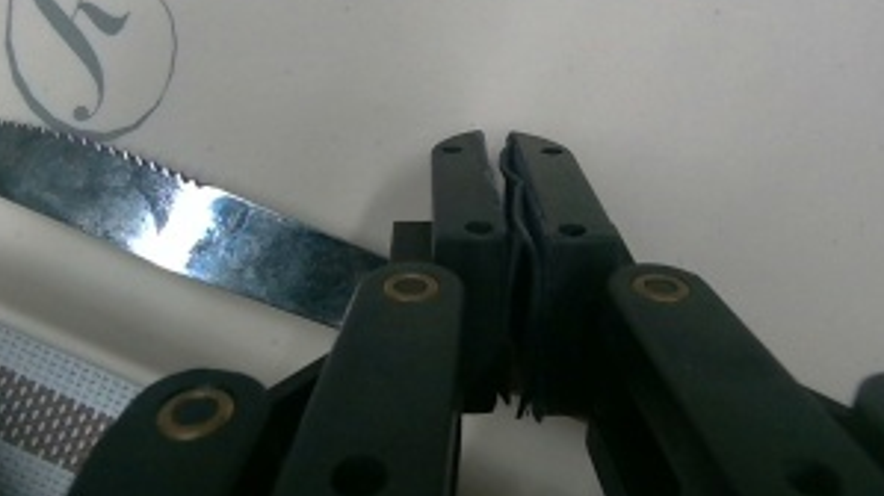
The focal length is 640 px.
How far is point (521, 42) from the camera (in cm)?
11.0
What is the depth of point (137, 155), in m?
0.11
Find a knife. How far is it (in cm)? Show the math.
Pixel: (187, 225)
Edge pixels: (114, 242), (146, 160)
Span in the image = sqrt((146 - 114)**2 + (242 - 160)**2) = 88 px
Physical span ~ 1.5 cm
Distance from the camera = focal length * physical span / span in the image = 640 * 1.5 / 88 = 10.9 cm
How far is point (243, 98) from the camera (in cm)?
10.9
